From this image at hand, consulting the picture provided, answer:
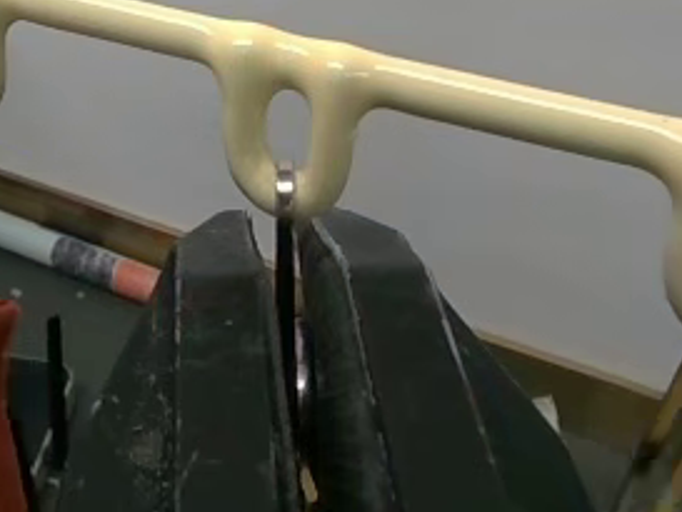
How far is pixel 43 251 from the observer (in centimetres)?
122.1

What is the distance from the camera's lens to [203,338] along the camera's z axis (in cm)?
7.5

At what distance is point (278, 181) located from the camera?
0.096 metres

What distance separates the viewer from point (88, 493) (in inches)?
2.60

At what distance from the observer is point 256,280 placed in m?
0.081

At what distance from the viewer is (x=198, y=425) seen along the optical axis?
0.067 meters

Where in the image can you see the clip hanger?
(443, 78)

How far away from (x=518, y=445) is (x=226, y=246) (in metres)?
0.030

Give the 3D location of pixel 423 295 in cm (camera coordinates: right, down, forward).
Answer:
(0.6, 0.3, 8.3)

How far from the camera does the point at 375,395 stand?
2.82 inches

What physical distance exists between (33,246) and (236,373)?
3.991 ft

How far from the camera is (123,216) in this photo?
1232 mm

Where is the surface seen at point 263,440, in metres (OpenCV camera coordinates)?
(-0.005, 0.012, 0.067)
